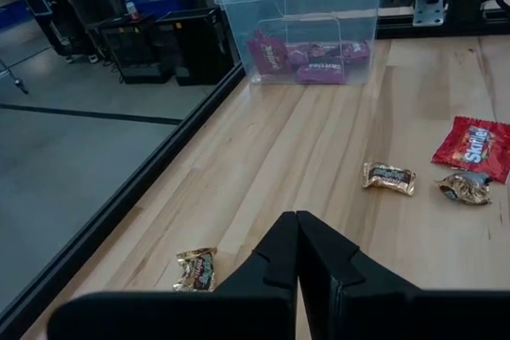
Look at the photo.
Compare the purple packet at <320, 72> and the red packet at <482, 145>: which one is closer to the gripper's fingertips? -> The red packet
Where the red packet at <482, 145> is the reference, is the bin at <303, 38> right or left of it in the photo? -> Left
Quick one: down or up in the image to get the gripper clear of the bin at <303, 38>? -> Down
